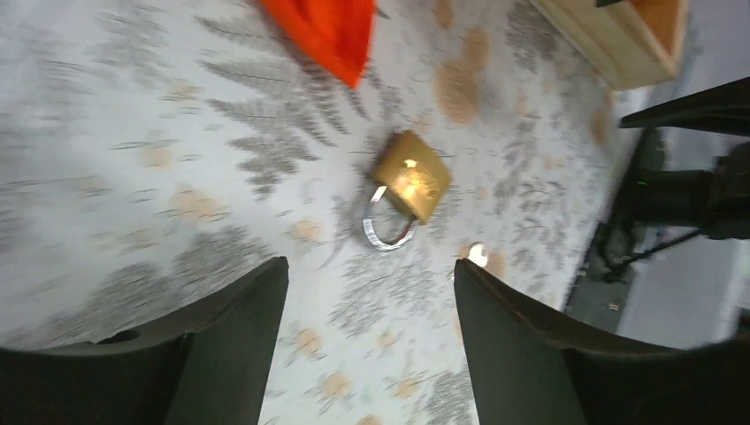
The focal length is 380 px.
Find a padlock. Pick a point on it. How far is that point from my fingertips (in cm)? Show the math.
Where the fingertips would meet: pixel (371, 264), depth ≈ 14.9 cm
Padlock: pixel (412, 173), depth ≈ 23.2 cm
Ahead = object depth - fingertip depth = 23.2 - 14.9 = 8.3 cm
Right of the fingertips ≈ 2.4 cm
Down from the fingertips ≈ -4.5 cm
Distance = √(ahead² + right² + down²) = √(8.3² + 2.4² + (-4.5)²) = 9.7 cm
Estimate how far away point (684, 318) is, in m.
0.586
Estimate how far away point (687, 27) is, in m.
0.538
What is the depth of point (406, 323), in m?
0.256
